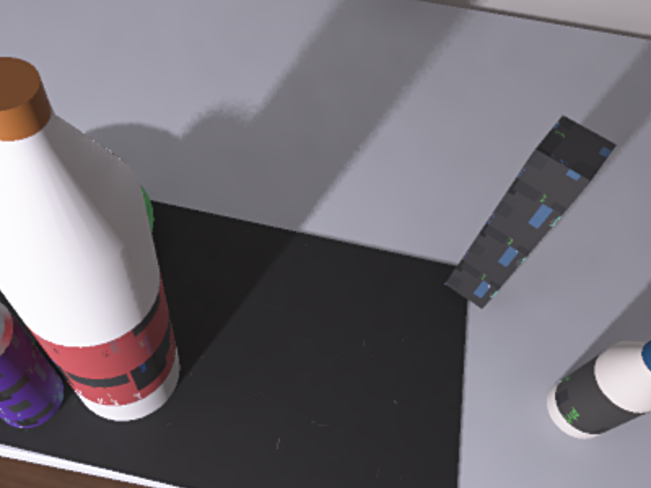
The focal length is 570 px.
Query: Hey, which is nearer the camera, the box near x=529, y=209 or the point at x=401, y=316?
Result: The box near x=529, y=209
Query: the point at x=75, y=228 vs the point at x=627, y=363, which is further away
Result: The point at x=627, y=363
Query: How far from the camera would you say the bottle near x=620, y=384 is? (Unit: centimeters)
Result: ~42.9 centimetres
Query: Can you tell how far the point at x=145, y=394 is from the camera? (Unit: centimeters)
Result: ~41.8 centimetres
